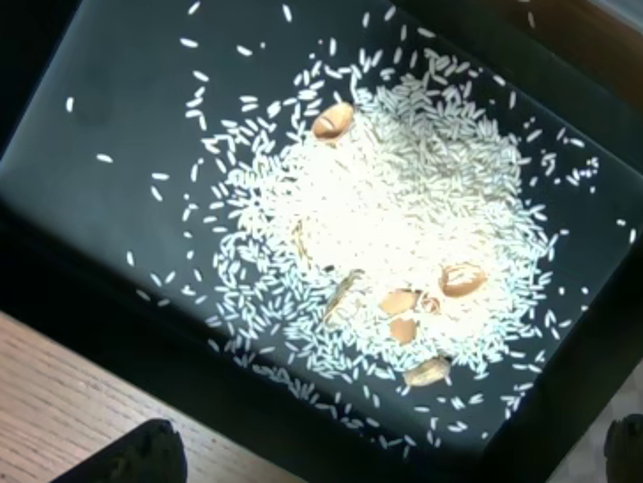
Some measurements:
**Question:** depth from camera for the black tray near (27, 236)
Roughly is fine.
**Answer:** approximately 245 millimeters

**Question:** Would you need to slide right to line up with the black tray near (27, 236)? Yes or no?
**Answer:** no

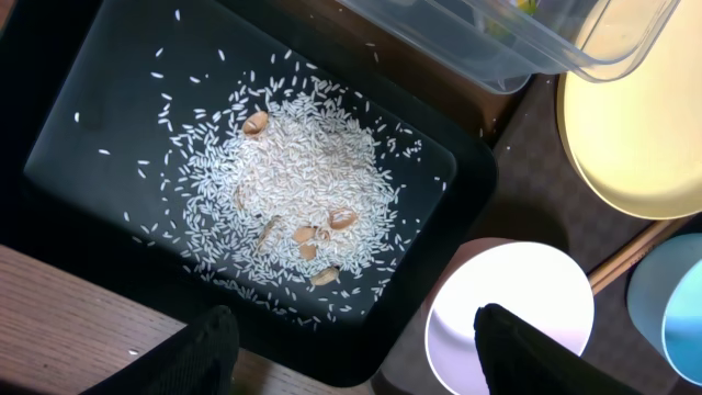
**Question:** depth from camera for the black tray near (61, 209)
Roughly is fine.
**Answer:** approximately 228 millimeters

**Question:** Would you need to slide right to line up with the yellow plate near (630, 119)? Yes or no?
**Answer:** yes

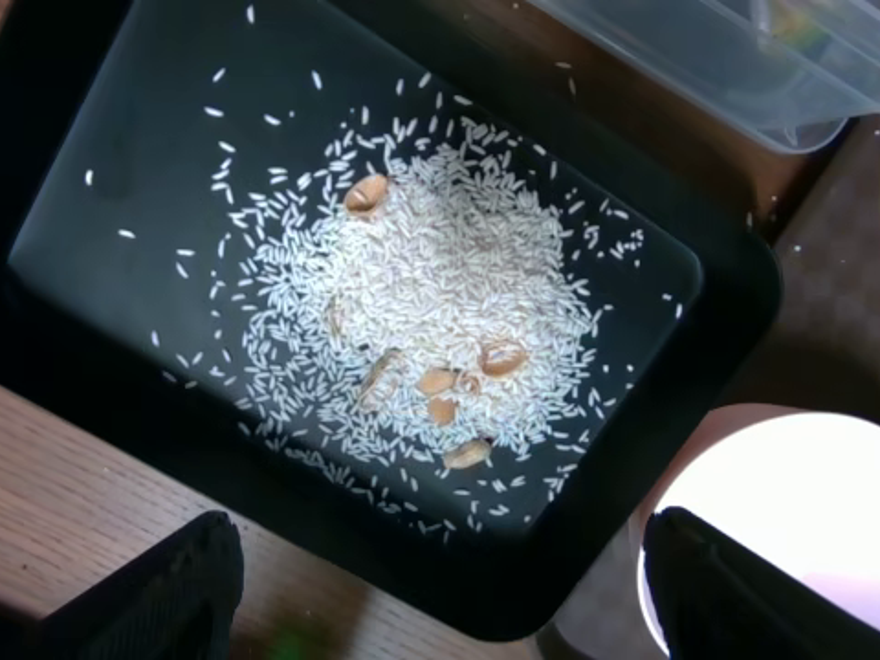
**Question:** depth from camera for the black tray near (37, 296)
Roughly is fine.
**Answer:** approximately 240 millimeters

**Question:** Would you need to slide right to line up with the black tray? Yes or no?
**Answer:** no

